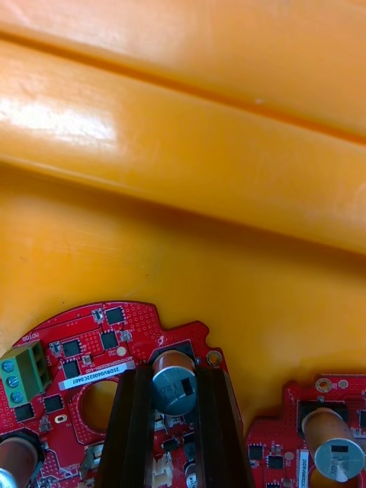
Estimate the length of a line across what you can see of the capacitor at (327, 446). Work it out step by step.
Real span ~ 1.6 cm
Edge pixels: (312, 457), (351, 432)
Span in pixels = sqrt((351 - 312)**2 + (457 - 432)**2) = 46 px
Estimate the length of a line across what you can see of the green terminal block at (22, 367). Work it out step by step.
Real span ~ 1.8 cm
Edge pixels: (16, 346), (32, 399)
Span in pixels = sqrt((32 - 16)**2 + (399 - 346)**2) = 55 px
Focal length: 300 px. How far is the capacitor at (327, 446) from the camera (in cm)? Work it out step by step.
Depth = focal length * real span / span in pixels = 300 * 1.6 / 46 = 10.4 cm
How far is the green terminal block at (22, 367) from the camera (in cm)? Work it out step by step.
Depth = focal length * real span / span in pixels = 300 * 1.8 / 55 = 9.8 cm
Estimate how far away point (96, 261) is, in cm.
10.6
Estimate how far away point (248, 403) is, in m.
0.118
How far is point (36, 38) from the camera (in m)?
0.038
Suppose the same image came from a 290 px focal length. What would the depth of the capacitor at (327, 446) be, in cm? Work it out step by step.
Depth = focal length * real span / span in pixels = 290 * 1.6 / 46 = 10.1 cm
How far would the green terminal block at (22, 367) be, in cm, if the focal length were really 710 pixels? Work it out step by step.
Depth = focal length * real span / span in pixels = 710 * 1.8 / 55 = 23.2 cm
